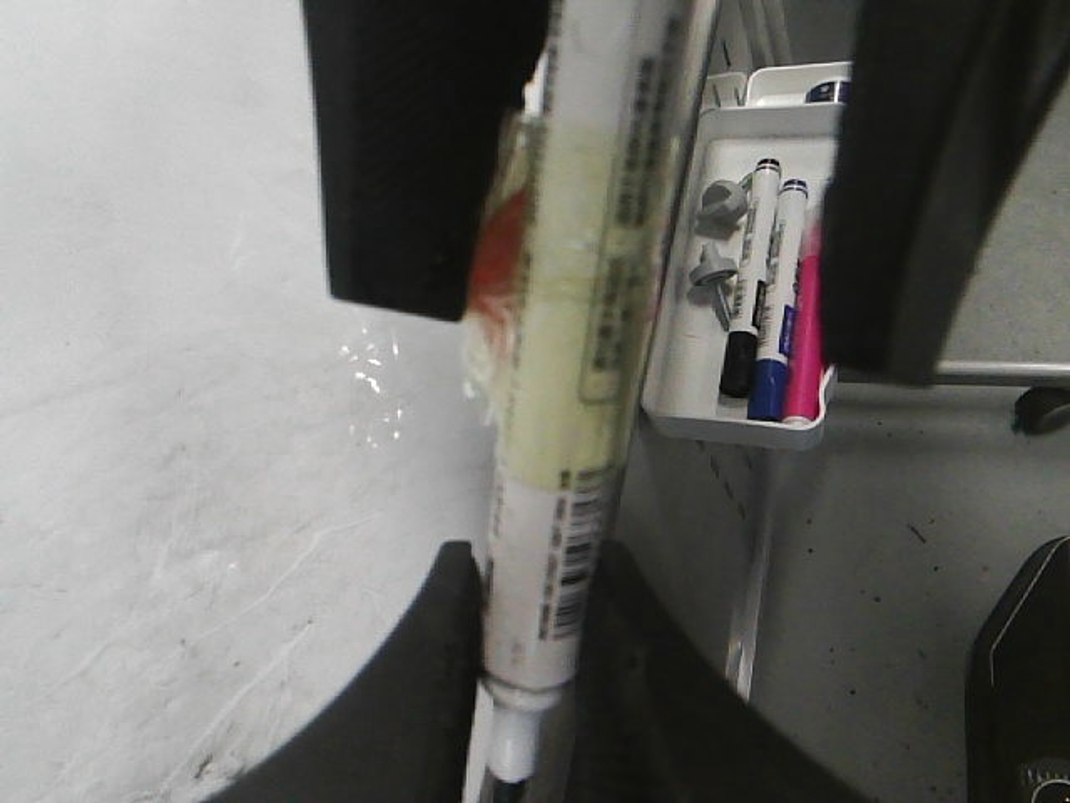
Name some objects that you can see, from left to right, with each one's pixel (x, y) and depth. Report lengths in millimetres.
white plastic tray: [681, 395]; 427 mm
pink marker: [801, 404]; 393 mm

